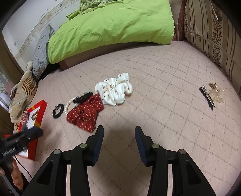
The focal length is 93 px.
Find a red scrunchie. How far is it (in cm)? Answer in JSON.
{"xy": [85, 114], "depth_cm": 19.0}
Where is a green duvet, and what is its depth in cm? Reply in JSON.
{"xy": [112, 25], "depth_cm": 28.4}
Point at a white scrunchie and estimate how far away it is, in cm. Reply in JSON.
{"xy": [115, 90], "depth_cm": 20.0}
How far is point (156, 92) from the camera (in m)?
0.200
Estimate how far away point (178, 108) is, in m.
0.161
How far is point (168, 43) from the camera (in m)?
0.340
